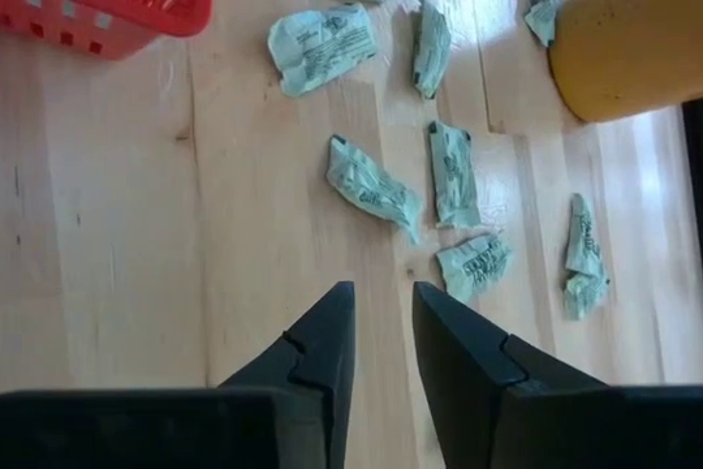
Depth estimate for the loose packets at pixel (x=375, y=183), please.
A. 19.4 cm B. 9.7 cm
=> A
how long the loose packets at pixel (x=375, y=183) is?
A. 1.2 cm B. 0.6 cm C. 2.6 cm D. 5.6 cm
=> D
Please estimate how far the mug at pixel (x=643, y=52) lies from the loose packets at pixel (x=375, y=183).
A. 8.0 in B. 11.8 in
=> A
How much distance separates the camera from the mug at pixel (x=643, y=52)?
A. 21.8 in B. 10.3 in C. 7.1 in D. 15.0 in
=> B
